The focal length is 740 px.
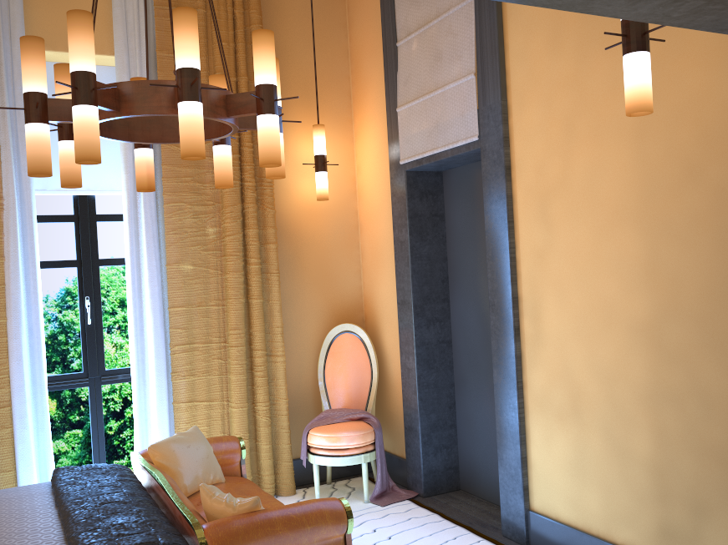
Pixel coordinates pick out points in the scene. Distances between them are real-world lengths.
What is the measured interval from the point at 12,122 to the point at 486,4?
2.86 metres

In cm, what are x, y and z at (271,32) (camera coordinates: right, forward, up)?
(-36, 294, 94)

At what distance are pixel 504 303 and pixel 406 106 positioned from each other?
155cm

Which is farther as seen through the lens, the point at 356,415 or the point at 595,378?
the point at 356,415

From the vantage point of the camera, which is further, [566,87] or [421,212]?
[421,212]

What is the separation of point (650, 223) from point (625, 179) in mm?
237

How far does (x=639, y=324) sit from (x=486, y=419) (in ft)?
5.60

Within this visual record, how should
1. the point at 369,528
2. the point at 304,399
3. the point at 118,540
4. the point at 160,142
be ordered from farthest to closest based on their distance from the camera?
the point at 304,399
the point at 369,528
the point at 160,142
the point at 118,540

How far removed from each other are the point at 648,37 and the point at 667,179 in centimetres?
76

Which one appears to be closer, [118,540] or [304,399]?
[118,540]

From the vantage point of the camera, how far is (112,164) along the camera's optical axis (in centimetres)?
505

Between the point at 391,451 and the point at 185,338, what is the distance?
1.67 metres

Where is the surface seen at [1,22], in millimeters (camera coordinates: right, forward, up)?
(-2150, 4463, 1487)

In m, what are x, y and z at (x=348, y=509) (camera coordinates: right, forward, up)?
(-0.06, 2.96, -0.95)

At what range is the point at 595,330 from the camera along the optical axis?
11.2ft

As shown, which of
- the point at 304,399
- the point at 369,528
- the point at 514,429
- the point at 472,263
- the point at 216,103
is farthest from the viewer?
the point at 304,399

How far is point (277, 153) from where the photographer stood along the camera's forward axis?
2929 mm

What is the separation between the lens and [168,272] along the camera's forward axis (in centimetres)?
484

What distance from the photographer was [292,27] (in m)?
5.41

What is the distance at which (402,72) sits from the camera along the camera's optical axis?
482 cm

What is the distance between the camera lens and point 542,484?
3.81m

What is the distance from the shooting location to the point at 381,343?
537cm

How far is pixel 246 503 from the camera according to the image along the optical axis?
284 cm
